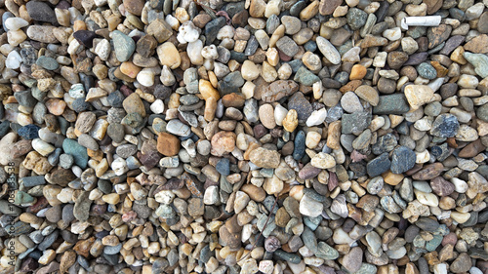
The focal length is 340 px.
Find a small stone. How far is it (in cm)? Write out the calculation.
Position in the image: (264, 158)
Edge pixels: (249, 155), (279, 161)
Span in the image = sqrt((279 - 249)^2 + (161 - 155)^2) = 31 px
Real span ≈ 3.3 cm
Distance = focal length * real span / span in the image = 340 * 3.3 / 31 = 36.2 cm
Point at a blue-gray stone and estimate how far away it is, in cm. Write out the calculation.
Position in the image: (391, 104)
Edge pixels: (373, 107), (407, 102)
Span in the image = sqrt((407 - 373)^2 + (107 - 102)^2) = 34 px
Real span ≈ 3.6 cm
Distance = focal length * real span / span in the image = 340 * 3.6 / 34 = 36.0 cm
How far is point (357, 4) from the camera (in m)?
0.360
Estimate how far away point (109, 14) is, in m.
0.390
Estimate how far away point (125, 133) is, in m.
0.401
